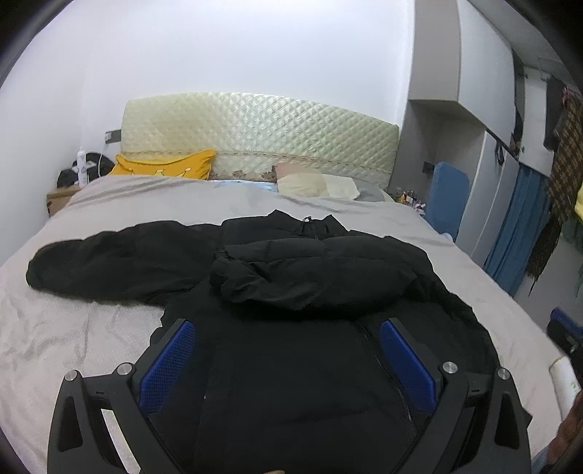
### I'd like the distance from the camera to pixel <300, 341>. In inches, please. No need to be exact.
11 inches.

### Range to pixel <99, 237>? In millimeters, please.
About 326 millimeters.

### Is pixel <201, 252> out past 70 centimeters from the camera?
Nope

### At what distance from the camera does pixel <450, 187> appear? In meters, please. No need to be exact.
Roughly 0.99 meters.

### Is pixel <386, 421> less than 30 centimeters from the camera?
Yep

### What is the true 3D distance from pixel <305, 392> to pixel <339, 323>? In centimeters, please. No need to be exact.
Estimated: 13 centimeters.

